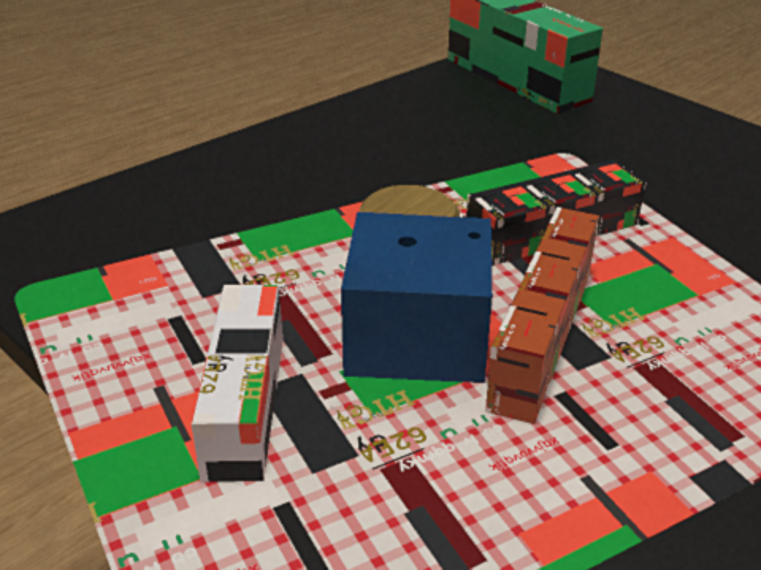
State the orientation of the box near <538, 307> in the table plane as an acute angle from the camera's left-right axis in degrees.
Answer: 68 deg
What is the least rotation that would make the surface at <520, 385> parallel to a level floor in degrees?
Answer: 90 deg
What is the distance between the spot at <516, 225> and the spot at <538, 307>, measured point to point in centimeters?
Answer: 14.7 centimeters
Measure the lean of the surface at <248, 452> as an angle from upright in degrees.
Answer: 0 deg
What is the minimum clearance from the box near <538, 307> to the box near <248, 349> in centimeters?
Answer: 14.2 centimeters
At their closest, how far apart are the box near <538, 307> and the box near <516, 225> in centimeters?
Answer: 2.1 centimeters
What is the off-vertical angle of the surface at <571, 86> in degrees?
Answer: 0 deg
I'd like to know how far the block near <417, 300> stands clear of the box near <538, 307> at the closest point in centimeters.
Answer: 0.9 centimeters
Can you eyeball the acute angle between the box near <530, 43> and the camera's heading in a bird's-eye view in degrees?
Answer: 37 deg
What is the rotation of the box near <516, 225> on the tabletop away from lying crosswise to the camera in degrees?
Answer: 26 deg
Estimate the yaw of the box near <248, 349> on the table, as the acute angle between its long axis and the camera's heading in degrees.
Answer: 0 deg
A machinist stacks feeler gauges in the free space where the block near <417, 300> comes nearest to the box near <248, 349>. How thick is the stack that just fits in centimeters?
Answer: 4.5 centimeters
